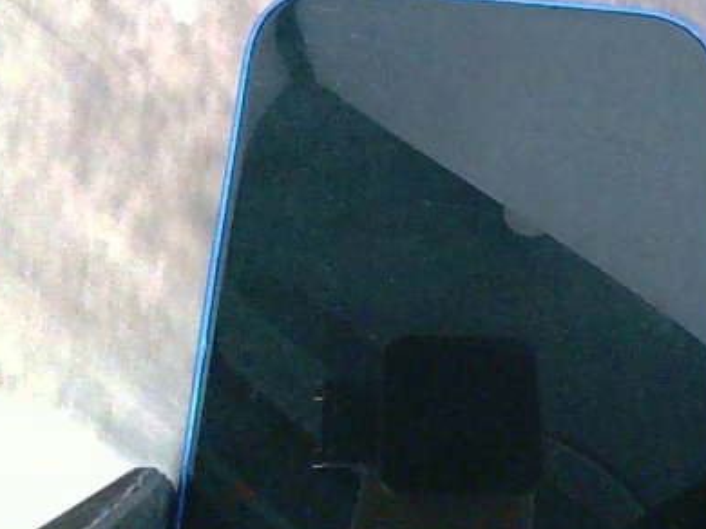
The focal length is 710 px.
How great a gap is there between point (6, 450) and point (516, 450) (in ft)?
0.237

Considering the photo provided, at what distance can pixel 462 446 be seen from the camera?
0.309 ft

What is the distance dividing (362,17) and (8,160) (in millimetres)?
58

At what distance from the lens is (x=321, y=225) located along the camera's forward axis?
0.339 feet

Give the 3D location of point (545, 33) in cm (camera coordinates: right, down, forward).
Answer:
(3.0, -3.6, 10.7)

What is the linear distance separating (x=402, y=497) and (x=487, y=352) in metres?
0.022

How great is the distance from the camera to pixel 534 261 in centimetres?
9.9

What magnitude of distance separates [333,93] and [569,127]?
36mm

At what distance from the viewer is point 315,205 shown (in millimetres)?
104

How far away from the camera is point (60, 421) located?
0.106 meters

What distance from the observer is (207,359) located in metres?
0.102

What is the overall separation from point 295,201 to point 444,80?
1.14 inches

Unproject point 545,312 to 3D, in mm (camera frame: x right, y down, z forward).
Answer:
(27, 7, 97)

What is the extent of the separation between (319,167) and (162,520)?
0.173ft

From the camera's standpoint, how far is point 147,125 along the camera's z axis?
113 millimetres

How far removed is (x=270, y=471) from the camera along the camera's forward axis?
9.7cm

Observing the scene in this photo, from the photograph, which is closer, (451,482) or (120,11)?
(451,482)

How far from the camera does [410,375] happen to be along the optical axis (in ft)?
0.319

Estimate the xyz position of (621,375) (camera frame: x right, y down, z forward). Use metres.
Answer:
(0.037, 0.015, 0.095)
